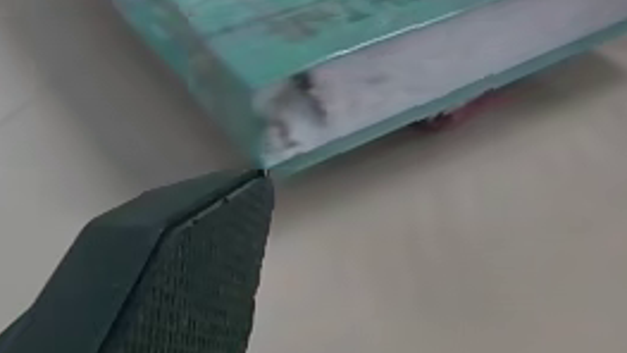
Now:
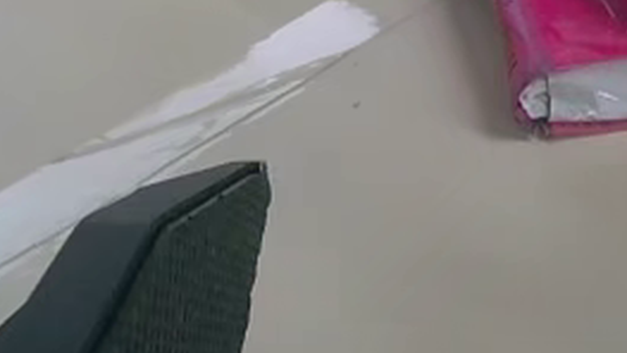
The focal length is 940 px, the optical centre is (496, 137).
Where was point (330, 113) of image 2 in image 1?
out of view
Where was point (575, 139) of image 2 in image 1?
hidden
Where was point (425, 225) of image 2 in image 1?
hidden
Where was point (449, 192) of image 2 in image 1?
hidden
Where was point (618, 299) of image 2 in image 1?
out of view
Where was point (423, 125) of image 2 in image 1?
[24, 234]
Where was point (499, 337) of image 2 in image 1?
out of view
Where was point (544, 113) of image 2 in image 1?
hidden
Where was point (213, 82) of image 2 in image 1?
out of view
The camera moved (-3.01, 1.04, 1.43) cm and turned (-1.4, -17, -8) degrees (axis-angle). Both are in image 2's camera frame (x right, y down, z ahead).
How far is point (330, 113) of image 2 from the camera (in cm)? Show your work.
Match in image 1: out of view, so can't triangulate
Depth by eye ≈ 26.8 cm
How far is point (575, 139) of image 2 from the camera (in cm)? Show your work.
Match in image 1: hidden, so can't triangulate
Depth by eye ≈ 25.9 cm
